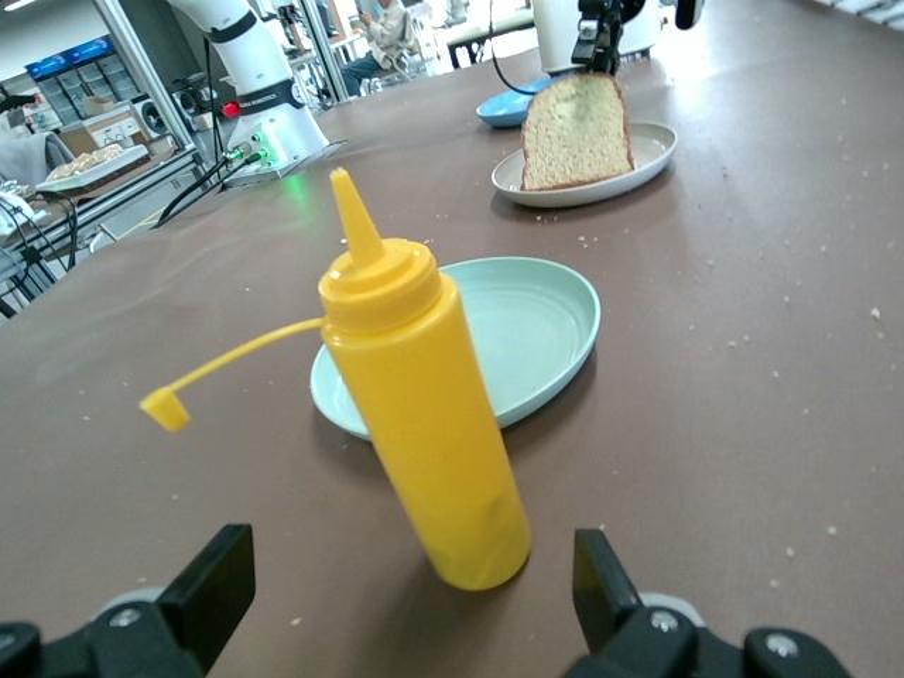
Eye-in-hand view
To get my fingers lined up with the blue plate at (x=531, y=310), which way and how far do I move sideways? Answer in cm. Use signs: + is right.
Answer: 6.8
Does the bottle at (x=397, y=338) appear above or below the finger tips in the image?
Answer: above
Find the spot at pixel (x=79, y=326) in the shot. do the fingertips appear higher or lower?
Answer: lower
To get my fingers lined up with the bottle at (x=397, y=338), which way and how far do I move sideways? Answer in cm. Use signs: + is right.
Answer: -0.6
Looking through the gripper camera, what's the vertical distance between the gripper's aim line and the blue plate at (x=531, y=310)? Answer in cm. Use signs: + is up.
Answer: 5.5
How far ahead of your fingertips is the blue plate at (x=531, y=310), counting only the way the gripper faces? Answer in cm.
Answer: 23.8
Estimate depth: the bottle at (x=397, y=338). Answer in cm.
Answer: 16.3
